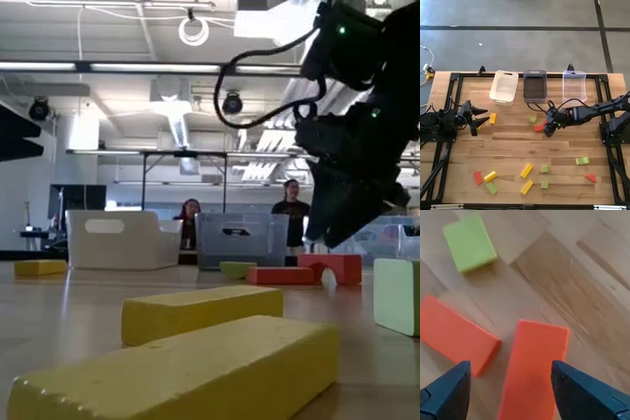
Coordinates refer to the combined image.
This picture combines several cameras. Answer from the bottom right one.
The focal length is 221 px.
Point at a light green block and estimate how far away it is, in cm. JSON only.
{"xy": [470, 242], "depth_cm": 14.9}
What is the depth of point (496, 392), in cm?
14.7
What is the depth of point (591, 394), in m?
0.071
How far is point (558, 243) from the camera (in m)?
0.154
